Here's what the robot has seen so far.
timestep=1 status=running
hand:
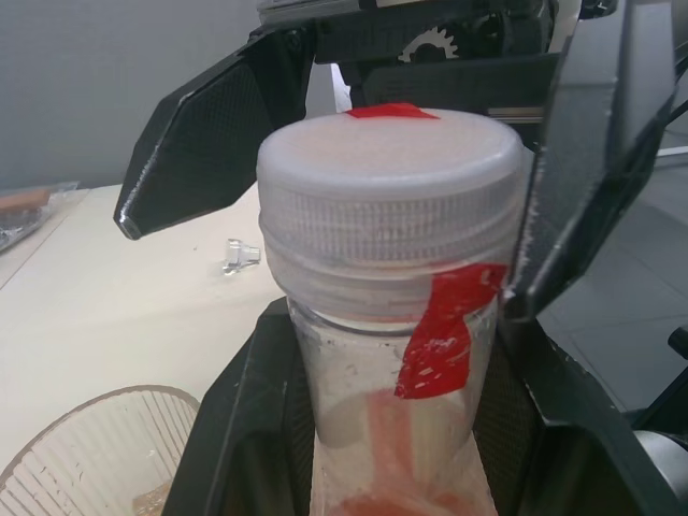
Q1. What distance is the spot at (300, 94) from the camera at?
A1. Close to 11.4 centimeters.

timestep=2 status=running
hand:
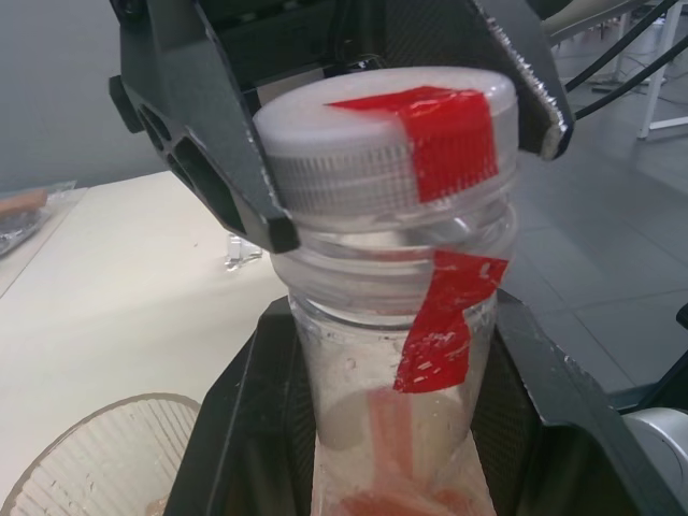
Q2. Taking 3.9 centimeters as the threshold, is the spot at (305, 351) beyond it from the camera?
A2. yes

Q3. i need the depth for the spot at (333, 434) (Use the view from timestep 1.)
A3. Roughly 7.0 centimeters from the viewpoint.

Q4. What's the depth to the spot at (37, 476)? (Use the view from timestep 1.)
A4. Roughly 14.4 centimeters from the viewpoint.

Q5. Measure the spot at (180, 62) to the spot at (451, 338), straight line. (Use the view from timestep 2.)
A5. Best guess: 5.7 centimeters.

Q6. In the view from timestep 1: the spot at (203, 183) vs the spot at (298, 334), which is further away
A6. Looks like the spot at (203, 183).

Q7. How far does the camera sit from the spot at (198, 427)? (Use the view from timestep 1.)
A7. 5.9 centimeters from the camera.

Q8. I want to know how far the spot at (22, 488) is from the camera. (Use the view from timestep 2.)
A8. 13.6 centimeters.

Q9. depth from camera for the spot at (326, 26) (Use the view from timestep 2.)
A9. Approximately 10.1 centimeters.

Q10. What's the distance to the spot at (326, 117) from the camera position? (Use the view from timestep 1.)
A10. Depth: 7.0 centimeters.

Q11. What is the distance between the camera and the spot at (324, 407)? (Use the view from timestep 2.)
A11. Roughly 6.8 centimeters from the viewpoint.

